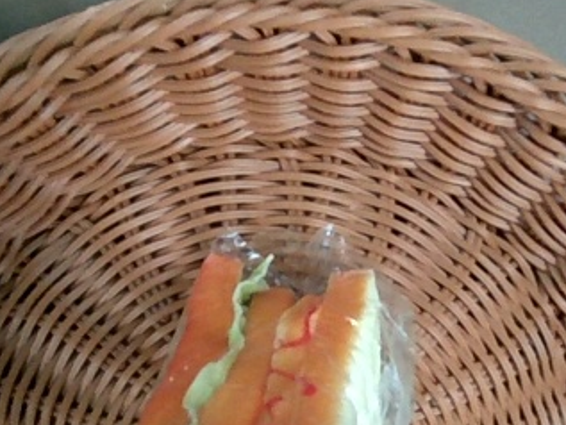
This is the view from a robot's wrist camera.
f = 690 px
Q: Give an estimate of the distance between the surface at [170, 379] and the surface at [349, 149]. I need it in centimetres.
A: 10.1 cm
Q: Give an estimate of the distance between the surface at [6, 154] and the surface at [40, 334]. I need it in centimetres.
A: 5.9 cm
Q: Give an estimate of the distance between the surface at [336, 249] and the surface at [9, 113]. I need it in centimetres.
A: 10.2 cm
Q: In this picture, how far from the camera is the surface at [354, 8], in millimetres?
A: 183 mm
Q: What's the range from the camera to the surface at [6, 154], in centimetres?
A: 19.2 cm
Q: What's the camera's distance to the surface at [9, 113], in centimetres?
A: 18.3 cm
